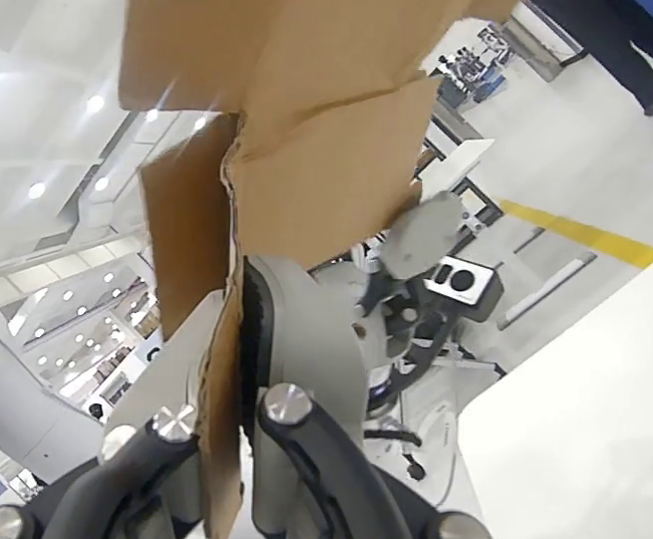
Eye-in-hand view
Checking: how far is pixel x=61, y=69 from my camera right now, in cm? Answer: Approximately 484.6 cm.
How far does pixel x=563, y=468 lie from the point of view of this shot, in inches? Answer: Approximately 20.0 in.
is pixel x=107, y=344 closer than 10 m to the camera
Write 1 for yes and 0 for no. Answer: 1
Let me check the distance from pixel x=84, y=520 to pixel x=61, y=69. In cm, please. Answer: I'd say 593.3 cm.
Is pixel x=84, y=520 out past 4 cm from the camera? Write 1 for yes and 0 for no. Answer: 1
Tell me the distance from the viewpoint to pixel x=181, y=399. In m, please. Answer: 0.092 m.
